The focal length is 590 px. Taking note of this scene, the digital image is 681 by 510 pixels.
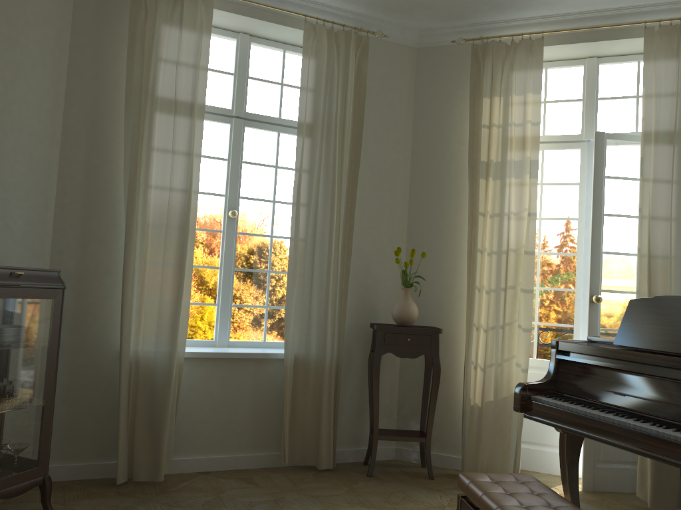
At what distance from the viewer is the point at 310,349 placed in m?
4.45

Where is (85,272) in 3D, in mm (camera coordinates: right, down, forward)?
(-1727, 119, 3993)

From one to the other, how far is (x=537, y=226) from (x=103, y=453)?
12.2ft

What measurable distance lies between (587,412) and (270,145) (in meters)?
3.16

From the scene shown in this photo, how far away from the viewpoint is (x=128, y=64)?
3.98 meters

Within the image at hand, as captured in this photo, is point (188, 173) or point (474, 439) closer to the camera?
point (188, 173)

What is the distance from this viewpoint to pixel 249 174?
4.79 metres

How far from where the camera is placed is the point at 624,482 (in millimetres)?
4362

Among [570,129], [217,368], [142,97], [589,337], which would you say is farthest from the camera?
[570,129]

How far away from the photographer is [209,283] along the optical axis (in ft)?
15.2

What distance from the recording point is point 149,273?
4021 millimetres

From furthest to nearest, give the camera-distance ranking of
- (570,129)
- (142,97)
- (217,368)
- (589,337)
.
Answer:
(570,129) → (217,368) → (142,97) → (589,337)

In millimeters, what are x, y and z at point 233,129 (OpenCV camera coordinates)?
(-854, -1003, 4718)

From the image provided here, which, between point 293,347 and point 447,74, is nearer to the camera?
point 293,347

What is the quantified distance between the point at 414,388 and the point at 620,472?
1626 millimetres

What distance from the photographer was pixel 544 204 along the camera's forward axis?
490 centimetres

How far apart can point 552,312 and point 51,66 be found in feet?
13.5

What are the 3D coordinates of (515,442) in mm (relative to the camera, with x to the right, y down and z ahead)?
(1303, 1403, 4403)

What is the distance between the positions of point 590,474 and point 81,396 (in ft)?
12.0

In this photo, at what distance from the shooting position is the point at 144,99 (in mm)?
4013

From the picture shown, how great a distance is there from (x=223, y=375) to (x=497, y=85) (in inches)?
121

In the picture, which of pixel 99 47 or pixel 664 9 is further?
pixel 664 9

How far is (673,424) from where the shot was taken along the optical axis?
263 cm
